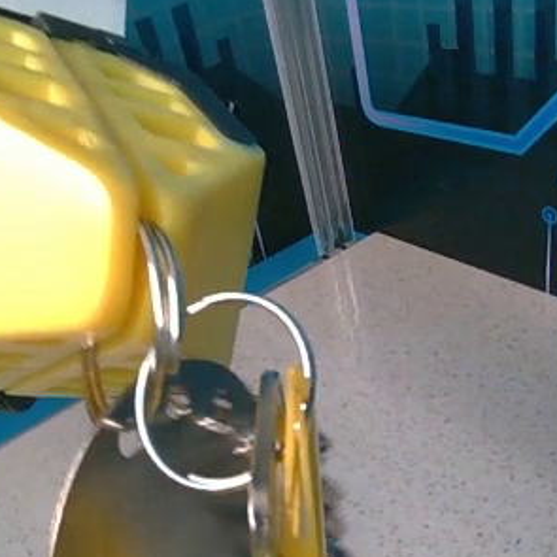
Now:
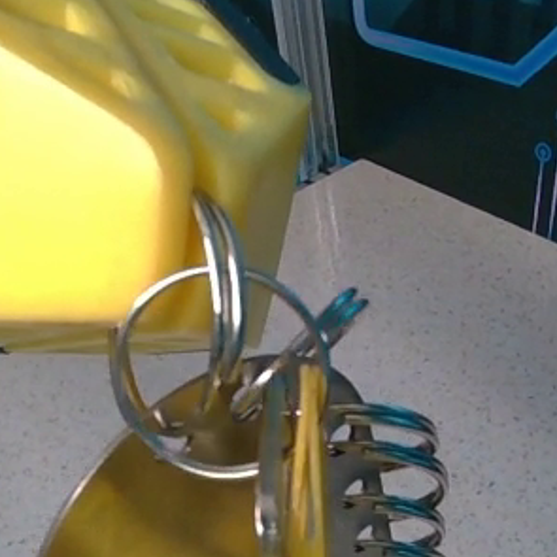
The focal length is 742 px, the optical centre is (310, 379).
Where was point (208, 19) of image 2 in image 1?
[178, 96]
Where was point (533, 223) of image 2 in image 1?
[546, 284]
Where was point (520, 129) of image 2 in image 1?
[525, 194]
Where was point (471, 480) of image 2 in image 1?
[497, 538]
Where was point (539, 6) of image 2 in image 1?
[533, 80]
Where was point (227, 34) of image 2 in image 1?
[193, 107]
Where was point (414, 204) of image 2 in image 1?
[428, 272]
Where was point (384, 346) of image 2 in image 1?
[404, 410]
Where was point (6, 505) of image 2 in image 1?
out of view
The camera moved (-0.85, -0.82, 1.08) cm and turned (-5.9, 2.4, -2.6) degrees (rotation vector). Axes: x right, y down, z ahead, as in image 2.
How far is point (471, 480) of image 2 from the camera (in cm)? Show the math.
In image 1: (497, 538)
Lens distortion: small
Corrected for the turn = (497, 538) rotated by (5.9, -2.4, 2.6) degrees = (456, 466)
Parallax in x = 456 - 471 = -15 px
Pixels from centre = 456 - 310 = 146 px
Depth = (focal length * move right - pixels from centre * move ahead) / parallax = (742 * (-0.85) - 146 * 1.08) / (-15) = (-630.7 - 157.68) / (-15) = -788.38 / (-15) = 52.6 cm
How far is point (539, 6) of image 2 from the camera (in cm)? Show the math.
In image 1: (533, 80)
Lens distortion: small
Corrected for the turn = (533, 80) rotated by (5.9, -2.4, 2.6) degrees = (525, 2)
Parallax in x = 525 - 539 = -14 px
Pixels from centre = 525 - 310 = 215 px
Depth = (focal length * move right - pixels from centre * move ahead) / parallax = (742 * (-0.85) - 215 * 1.08) / (-14) = (-630.7 - 232.2) / (-14) = -862.9 / (-14) = 61.6 cm
